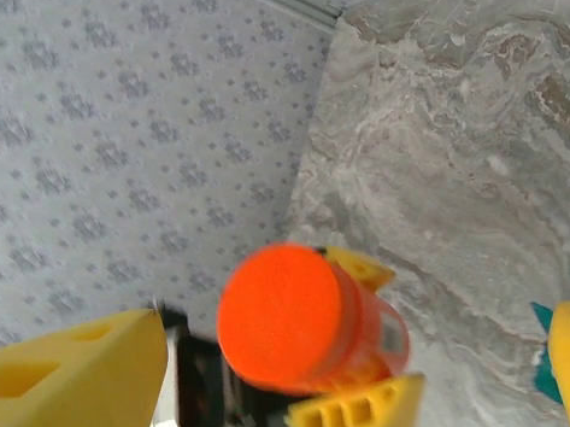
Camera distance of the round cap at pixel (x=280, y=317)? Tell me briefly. The round cap at pixel (x=280, y=317) has a depth from the camera of 16.7 cm.
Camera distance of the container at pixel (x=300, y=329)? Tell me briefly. The container at pixel (x=300, y=329) has a depth from the camera of 16.4 cm.
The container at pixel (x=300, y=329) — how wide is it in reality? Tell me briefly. Edge to edge, the container at pixel (x=300, y=329) spans 4.7 cm.
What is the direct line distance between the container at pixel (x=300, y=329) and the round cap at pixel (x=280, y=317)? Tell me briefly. Straight-line distance, the container at pixel (x=300, y=329) to the round cap at pixel (x=280, y=317): 0.9 cm.
